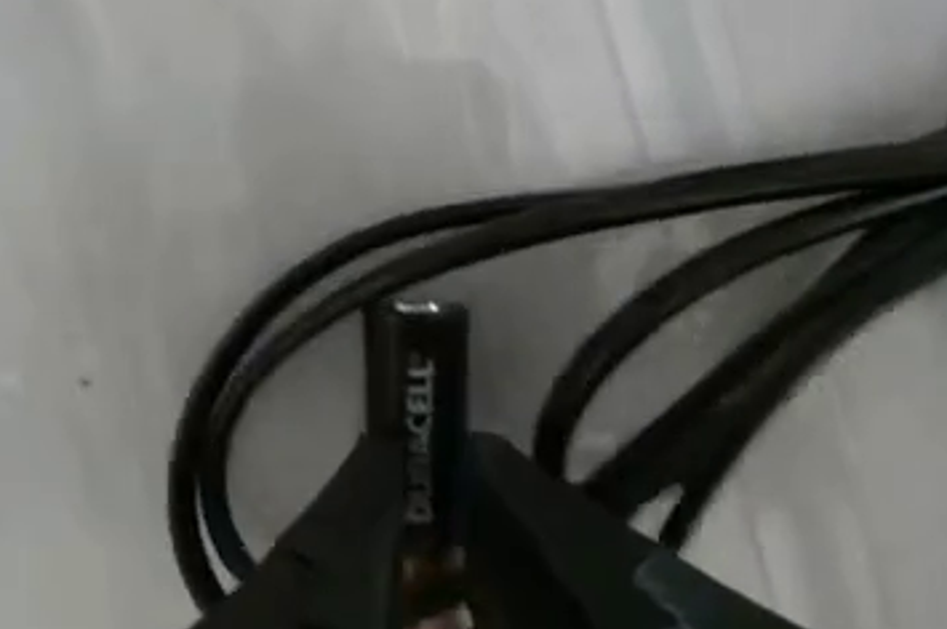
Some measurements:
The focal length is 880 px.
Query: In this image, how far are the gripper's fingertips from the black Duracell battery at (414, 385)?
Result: 15 mm in a straight line.
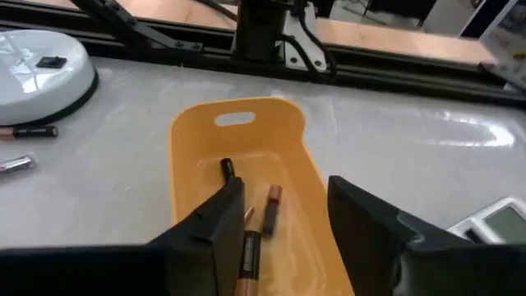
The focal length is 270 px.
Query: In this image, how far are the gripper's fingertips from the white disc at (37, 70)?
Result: 274 mm in a straight line.
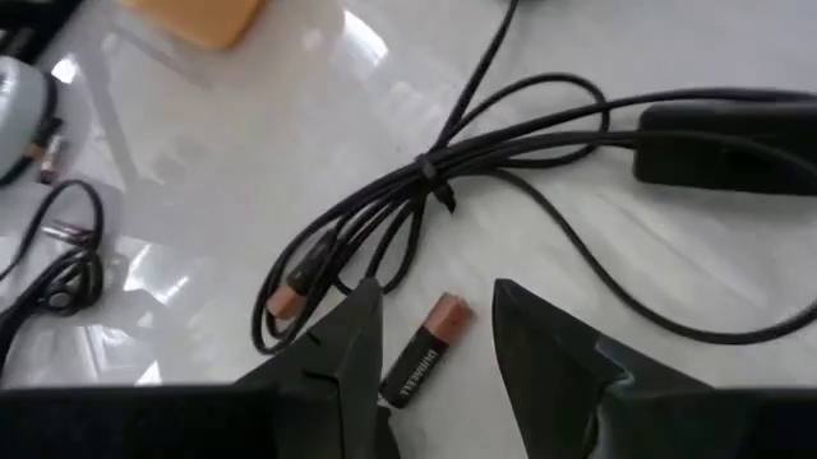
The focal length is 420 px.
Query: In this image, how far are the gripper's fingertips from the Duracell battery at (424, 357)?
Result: 68 mm in a straight line.
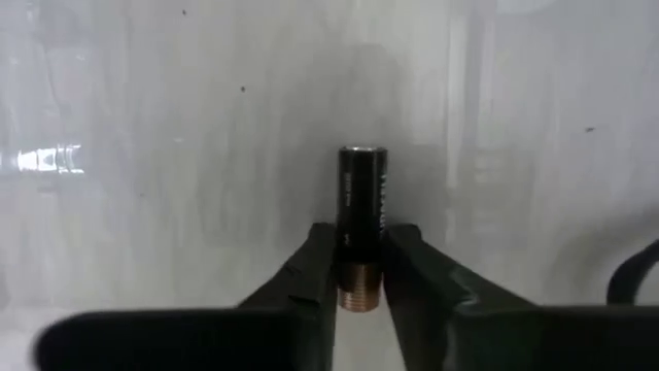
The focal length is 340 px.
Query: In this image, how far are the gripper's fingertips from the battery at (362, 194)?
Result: 21 mm in a straight line.
